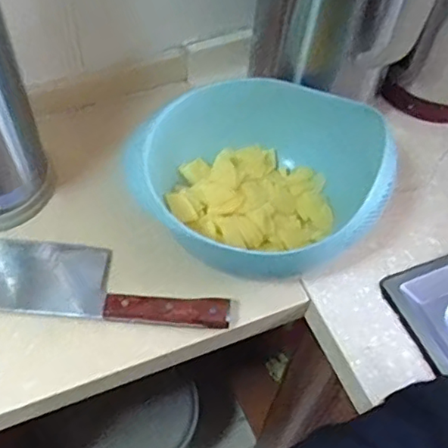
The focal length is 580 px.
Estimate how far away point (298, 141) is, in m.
0.499
